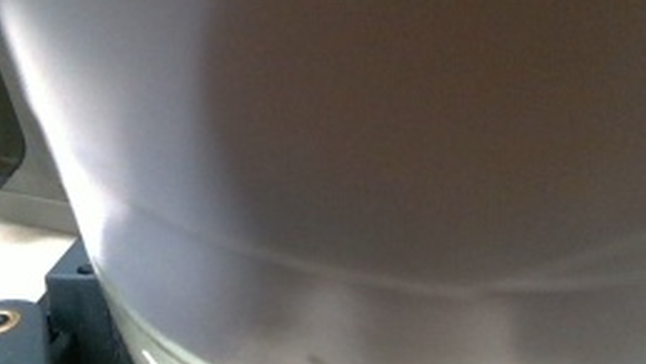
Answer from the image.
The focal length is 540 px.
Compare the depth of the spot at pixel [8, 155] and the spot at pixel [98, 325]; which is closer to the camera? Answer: The spot at pixel [98, 325].
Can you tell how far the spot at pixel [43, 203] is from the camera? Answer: Around 22.6 cm.
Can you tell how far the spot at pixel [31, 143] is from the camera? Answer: Around 20.7 cm.
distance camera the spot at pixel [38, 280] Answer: Around 21.9 cm.
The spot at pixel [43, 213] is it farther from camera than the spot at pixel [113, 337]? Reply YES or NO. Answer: YES.
